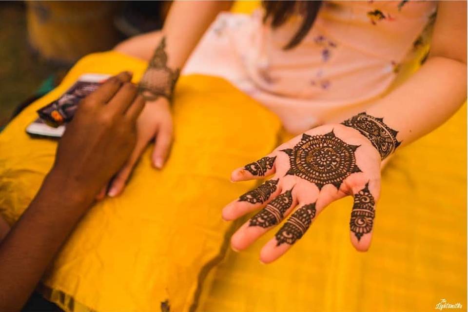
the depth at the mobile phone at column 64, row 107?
It's 0.698 meters away.

